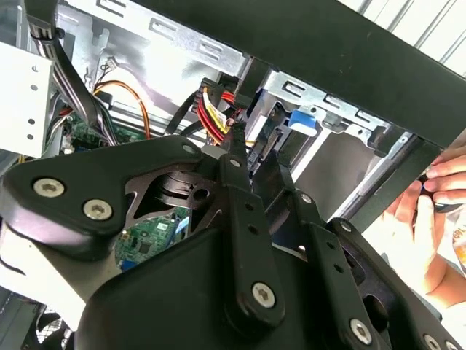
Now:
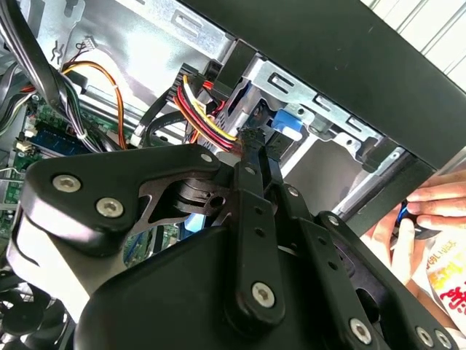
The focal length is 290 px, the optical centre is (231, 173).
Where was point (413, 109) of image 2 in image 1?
[415, 97]
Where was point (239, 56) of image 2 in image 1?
[256, 71]
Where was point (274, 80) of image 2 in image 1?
[287, 87]
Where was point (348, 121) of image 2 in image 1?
[357, 114]
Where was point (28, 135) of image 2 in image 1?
[67, 153]
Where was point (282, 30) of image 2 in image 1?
[291, 46]
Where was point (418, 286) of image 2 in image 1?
[445, 260]
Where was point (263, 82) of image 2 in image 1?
[278, 89]
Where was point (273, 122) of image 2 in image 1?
[289, 122]
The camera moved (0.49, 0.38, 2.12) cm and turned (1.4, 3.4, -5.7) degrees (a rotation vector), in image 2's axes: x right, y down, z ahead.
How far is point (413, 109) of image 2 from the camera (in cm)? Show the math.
Match in image 1: (415, 97)
Lens distortion: small
Without the rotation = (415, 97) rotated by (-1.4, -3.4, 5.7) degrees = (397, 124)
Shift in x = 397 - 413 = -16 px
Pixels from centre = 397 - 231 = 166 px
Depth = (focal length × move right - pixels from centre × move ahead) / shift = (290 × 0.49 - 166 × 2.12) / (-16) = (142.1 - 351.92) / (-16) = -209.82 / (-16) = 13.1 cm
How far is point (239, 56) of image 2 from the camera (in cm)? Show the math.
Match in image 1: (256, 71)
Lens distortion: small
Without the rotation = (256, 71) rotated by (-1.4, -3.4, 5.7) degrees = (248, 81)
Shift in y = 81 - 56 = 25 px
Pixels from centre = 81 - 173 = -92 px
Depth = (focal length × move down - pixels from centre × move ahead) / shift = (290 × 0.38 - (-92) × 2.12) / 25 = (110.2 - (-195.04)) / 25 = 305.24 / 25 = 12.2 cm
